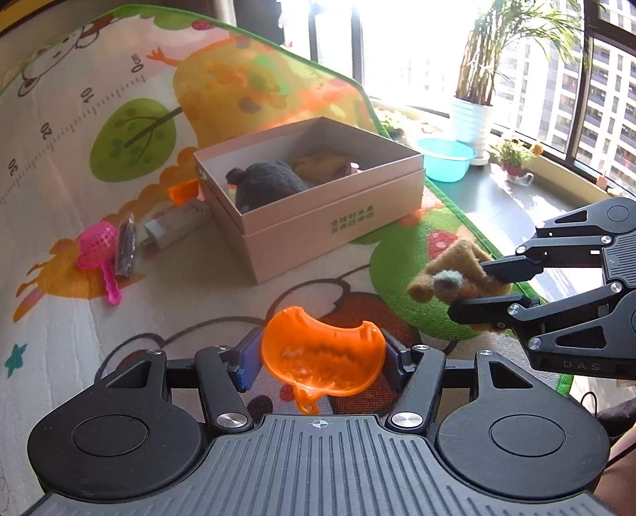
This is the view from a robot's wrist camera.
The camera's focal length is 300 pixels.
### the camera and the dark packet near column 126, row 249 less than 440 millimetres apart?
yes

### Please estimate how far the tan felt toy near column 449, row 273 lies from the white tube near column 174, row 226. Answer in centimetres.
28.2 centimetres

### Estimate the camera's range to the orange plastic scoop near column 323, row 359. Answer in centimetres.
12.2 centimetres

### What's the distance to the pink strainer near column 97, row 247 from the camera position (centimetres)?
28.1 centimetres

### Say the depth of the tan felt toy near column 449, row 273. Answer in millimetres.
174 millimetres

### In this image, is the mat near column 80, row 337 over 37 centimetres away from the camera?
no

